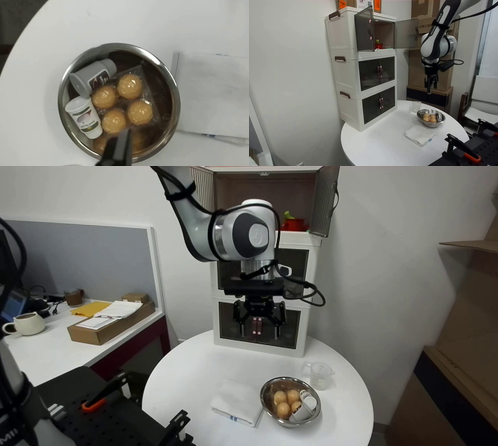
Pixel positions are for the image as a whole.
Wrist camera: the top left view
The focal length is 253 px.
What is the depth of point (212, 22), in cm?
43.1
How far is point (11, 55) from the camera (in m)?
0.508
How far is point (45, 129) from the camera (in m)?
0.532
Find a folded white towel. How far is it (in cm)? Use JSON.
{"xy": [227, 93], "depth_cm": 43.8}
